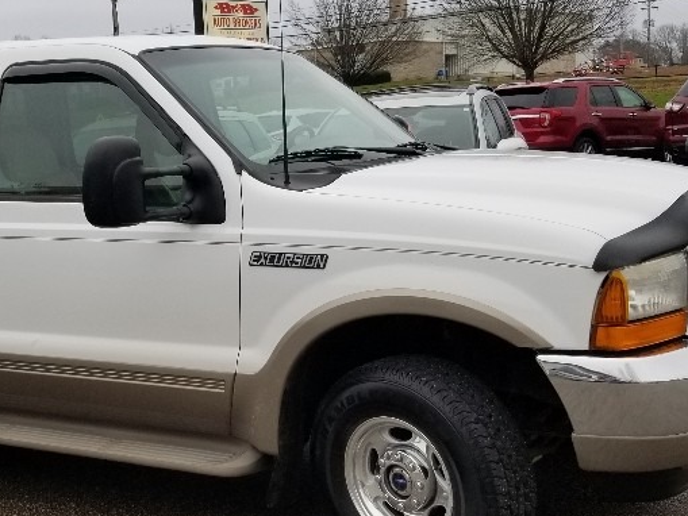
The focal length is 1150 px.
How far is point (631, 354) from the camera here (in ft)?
11.9

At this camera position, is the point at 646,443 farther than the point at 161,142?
No

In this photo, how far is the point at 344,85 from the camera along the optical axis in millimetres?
5494

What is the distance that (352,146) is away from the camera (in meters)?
4.68

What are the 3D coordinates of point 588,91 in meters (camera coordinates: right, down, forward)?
(4.92, -3.38, 24.27)

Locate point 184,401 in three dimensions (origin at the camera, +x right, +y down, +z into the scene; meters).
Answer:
(-0.59, 0.53, 4.23)

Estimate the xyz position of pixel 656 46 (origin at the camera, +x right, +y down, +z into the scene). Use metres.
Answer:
(15.77, -10.74, 61.32)

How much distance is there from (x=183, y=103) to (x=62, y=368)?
1133 millimetres

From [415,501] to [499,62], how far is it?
57.4 meters

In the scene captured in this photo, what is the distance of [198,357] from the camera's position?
13.6ft

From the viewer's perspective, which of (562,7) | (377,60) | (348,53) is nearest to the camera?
(348,53)

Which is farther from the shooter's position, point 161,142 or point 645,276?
point 161,142

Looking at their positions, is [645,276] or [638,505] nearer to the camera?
[645,276]

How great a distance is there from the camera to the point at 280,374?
4.02 metres

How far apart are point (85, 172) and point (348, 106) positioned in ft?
5.29

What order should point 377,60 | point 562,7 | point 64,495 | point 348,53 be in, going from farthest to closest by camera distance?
point 562,7, point 377,60, point 348,53, point 64,495

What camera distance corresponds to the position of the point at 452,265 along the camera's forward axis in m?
3.74

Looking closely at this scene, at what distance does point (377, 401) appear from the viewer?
3.87m

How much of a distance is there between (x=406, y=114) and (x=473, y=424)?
21.3ft

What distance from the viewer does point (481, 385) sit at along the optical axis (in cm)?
385

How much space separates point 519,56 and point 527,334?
54182mm

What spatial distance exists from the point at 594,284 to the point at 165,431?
68.9 inches

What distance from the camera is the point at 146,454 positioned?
426 centimetres
